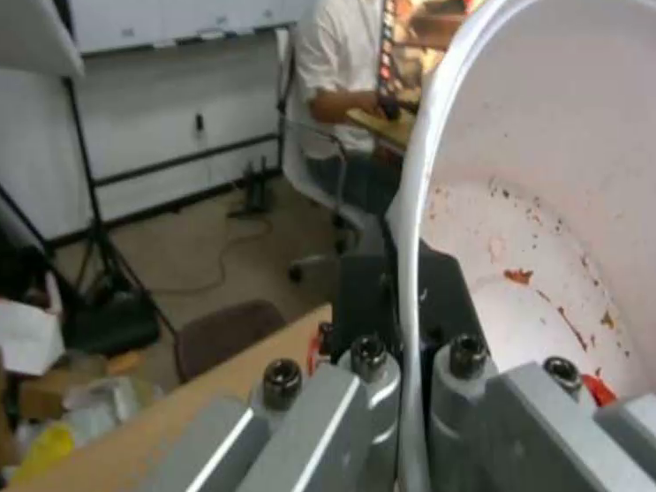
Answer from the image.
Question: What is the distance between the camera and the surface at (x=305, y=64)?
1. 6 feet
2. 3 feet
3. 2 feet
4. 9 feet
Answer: 1.

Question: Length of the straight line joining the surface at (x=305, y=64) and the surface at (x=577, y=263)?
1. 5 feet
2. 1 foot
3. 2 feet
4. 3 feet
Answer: 1.

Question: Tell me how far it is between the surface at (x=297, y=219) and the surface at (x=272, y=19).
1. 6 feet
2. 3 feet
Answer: 2.

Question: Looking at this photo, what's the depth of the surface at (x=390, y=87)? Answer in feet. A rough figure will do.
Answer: 4 feet.

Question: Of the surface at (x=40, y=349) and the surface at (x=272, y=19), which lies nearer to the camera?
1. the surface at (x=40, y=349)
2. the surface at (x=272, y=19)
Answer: 1.

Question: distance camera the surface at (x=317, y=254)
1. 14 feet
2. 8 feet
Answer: 2.

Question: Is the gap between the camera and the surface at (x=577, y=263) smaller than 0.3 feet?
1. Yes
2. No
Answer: 2.

